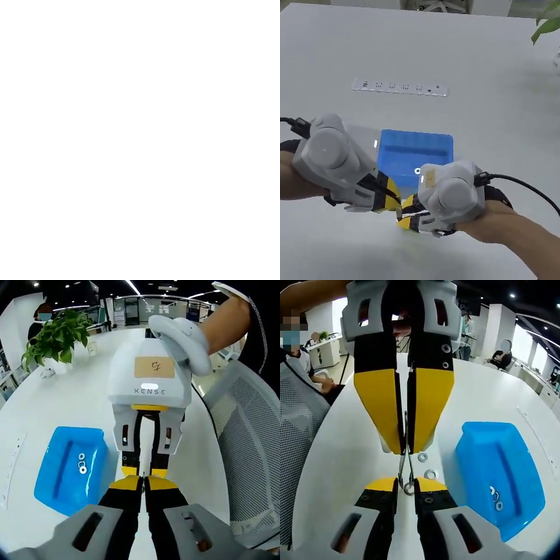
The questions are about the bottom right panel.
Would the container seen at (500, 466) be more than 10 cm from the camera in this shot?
yes
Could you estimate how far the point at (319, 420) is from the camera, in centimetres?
approx. 19.9 cm
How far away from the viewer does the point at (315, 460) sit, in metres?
approx. 0.136 m
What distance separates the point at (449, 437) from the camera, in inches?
approx. 8.3 in
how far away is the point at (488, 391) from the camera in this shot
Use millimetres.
approx. 383 mm
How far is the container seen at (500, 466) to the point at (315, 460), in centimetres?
approx. 31.2 cm
